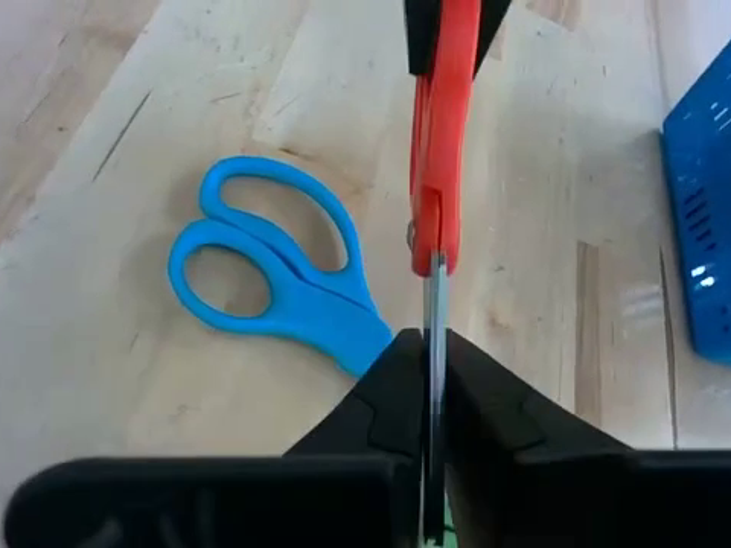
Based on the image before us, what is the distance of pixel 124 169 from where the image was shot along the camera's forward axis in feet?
0.493

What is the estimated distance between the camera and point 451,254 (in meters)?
0.096

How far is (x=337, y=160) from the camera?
176 millimetres

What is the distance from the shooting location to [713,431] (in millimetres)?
183

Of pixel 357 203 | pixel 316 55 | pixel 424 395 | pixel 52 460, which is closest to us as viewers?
pixel 424 395

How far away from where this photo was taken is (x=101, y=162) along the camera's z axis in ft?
0.489

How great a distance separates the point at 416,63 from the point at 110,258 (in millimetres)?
96

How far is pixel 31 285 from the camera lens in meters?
0.131

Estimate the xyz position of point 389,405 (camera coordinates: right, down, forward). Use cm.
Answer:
(0.3, 1.9, 7.2)

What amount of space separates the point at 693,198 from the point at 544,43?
0.343ft

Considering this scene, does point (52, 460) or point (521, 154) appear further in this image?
point (521, 154)

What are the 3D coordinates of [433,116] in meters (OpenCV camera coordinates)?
(0.013, -0.030, 0.095)

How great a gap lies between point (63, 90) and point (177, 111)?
1.27 inches

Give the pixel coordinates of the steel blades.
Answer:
(433, 311)

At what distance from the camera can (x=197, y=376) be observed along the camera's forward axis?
0.442 ft

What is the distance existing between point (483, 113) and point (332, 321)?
121 millimetres

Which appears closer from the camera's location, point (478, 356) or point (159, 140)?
point (478, 356)

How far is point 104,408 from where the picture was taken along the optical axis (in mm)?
125
